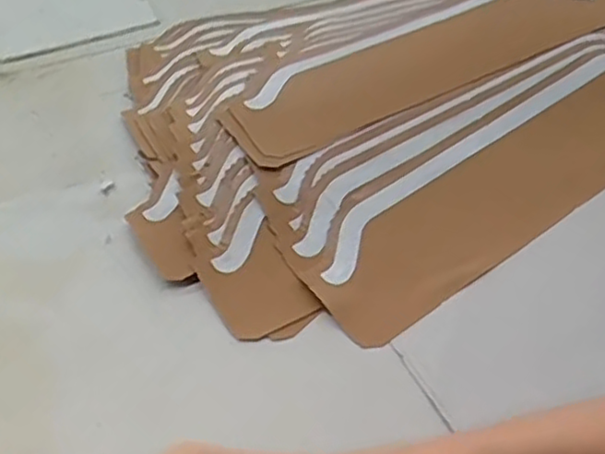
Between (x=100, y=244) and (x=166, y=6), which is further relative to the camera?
(x=166, y=6)

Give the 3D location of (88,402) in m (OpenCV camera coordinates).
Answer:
(-0.128, 0.105, 0.428)

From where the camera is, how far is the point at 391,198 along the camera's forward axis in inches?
19.95

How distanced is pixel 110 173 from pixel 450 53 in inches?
13.04

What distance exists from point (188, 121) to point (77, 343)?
0.637ft

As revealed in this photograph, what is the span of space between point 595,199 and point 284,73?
0.271 metres

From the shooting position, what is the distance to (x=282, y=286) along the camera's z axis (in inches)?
18.37

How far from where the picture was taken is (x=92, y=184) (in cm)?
54.9

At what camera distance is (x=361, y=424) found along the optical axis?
409 millimetres

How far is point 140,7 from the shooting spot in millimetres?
708

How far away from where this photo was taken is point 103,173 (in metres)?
0.555

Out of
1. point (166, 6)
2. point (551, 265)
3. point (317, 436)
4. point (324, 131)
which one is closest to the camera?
point (317, 436)

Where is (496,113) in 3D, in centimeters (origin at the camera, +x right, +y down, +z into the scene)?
(16.2, -9.5, 55.7)

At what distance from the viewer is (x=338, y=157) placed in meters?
0.522

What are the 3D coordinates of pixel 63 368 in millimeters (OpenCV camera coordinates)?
(-148, 88, 445)

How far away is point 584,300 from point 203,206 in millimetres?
275

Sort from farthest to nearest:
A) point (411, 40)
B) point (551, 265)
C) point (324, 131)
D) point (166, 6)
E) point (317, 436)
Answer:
1. point (166, 6)
2. point (411, 40)
3. point (324, 131)
4. point (551, 265)
5. point (317, 436)

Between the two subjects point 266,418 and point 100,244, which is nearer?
point 266,418

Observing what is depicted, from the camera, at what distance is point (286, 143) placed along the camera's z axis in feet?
1.753

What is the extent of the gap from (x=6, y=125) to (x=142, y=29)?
163 millimetres

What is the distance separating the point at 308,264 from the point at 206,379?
4.07 inches

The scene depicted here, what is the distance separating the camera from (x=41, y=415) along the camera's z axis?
424 mm
